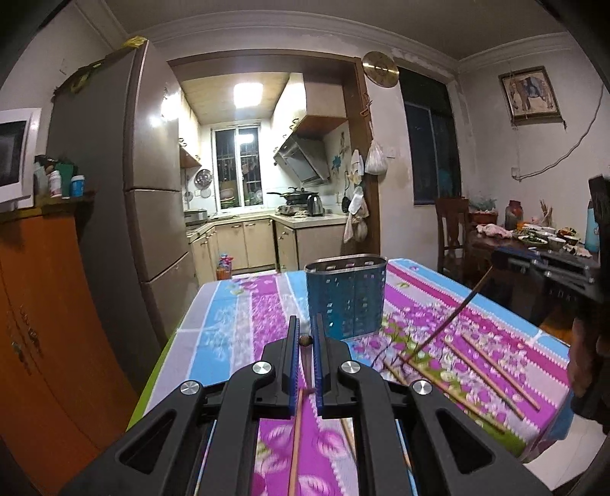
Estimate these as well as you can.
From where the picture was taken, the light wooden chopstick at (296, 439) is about 222 mm away.
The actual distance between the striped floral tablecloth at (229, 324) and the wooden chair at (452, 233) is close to 2084 mm.
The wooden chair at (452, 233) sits 1853 mm from the camera.
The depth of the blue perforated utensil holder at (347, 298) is 397 mm.
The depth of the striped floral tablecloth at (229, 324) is 504 mm.
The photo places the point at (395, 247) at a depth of 1764 mm.
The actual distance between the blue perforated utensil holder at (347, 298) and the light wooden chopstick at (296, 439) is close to 245 mm.
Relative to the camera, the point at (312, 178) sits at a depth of 2620 mm.
